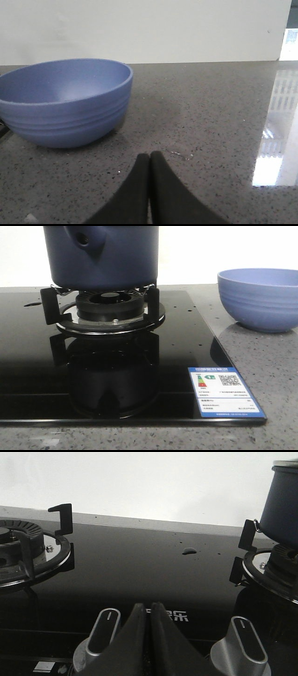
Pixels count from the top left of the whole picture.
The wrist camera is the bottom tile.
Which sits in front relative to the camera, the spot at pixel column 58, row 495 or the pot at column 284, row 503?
the pot at column 284, row 503
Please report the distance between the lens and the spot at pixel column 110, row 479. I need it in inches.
20.3 inches
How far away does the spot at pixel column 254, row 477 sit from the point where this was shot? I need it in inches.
20.6 inches
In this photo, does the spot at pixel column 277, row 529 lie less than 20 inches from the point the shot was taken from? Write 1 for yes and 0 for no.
1
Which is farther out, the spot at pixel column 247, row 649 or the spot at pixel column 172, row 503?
the spot at pixel column 172, row 503
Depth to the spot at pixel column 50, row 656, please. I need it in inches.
7.1 inches
